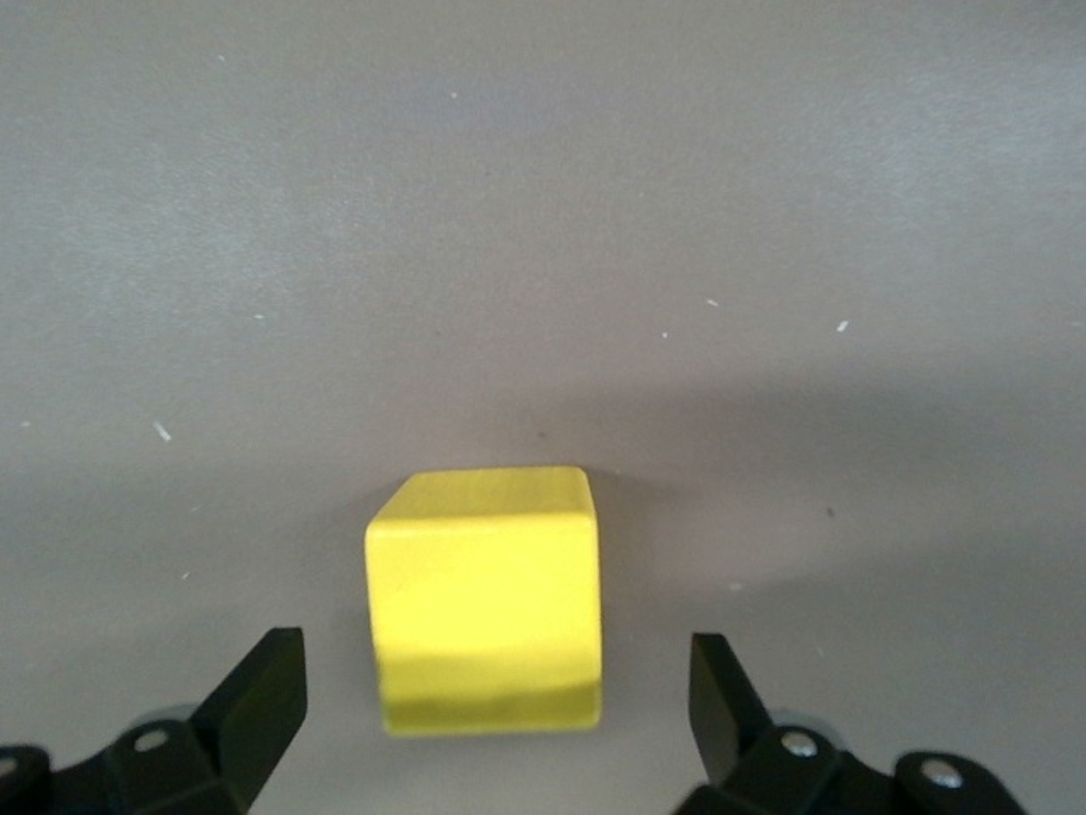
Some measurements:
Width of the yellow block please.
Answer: 49 millimetres
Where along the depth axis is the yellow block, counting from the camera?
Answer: 141 millimetres
